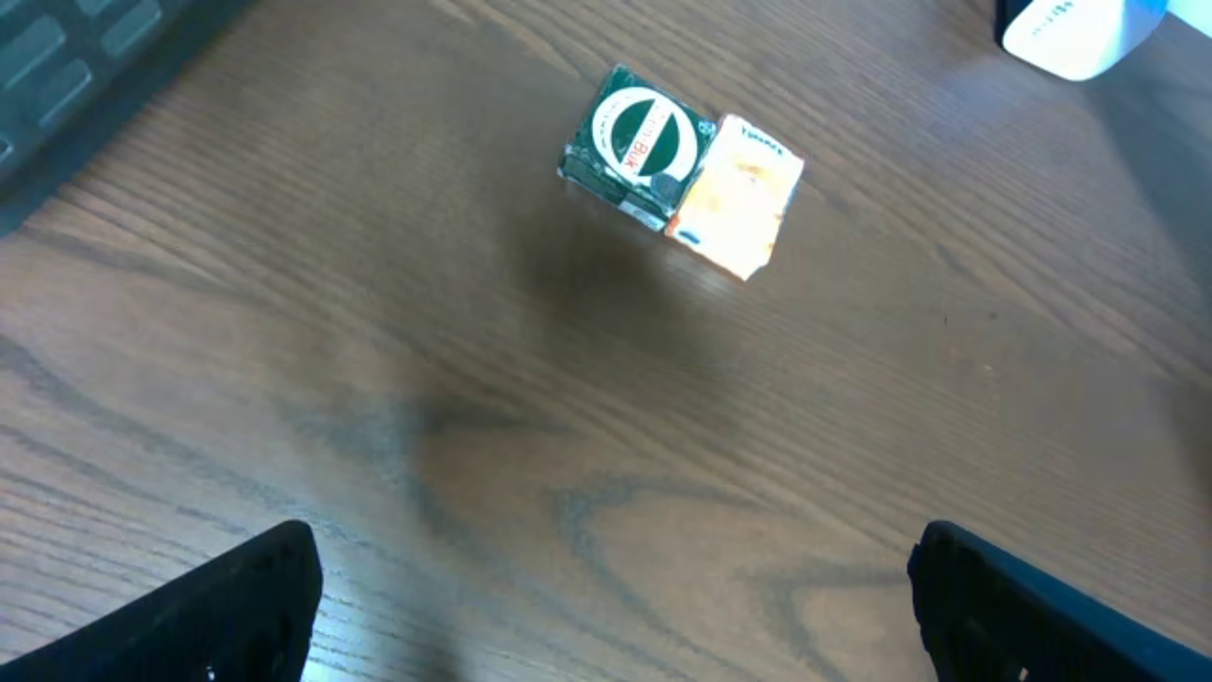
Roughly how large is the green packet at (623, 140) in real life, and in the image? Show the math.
Actual span ≈ 6.0 cm
Opposite edges: (587, 118), (691, 180)
Apparent span = √((691 − 587)² + (180 − 118)²) = 121 px
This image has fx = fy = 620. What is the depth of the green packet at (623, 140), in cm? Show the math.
Distance = focal length × actual span / apparent span = 620 × 6.0 / 121 = 30.7 cm
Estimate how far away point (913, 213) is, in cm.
38.5
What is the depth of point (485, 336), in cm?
28.6
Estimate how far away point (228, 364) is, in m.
0.251
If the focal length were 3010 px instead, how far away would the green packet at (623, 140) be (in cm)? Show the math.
Distance = focal length × actual span / apparent span = 3010 × 6.0 / 121 = 149.3 cm
